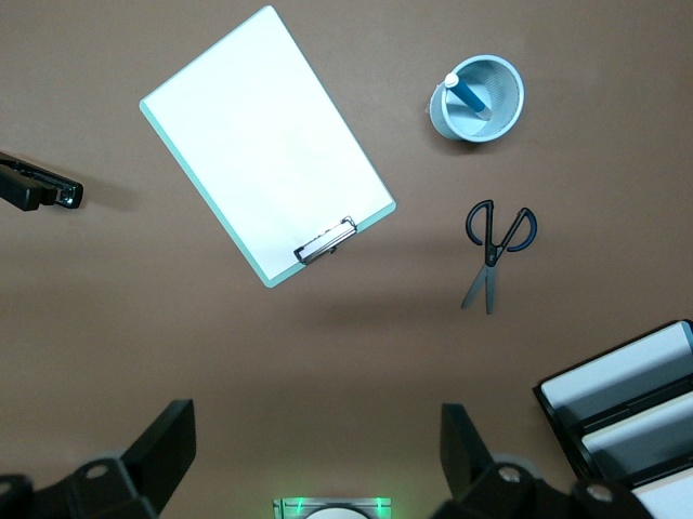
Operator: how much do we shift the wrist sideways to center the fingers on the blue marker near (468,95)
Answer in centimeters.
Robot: 14.9 cm right
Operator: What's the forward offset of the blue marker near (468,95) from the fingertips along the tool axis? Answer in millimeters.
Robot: 334 mm
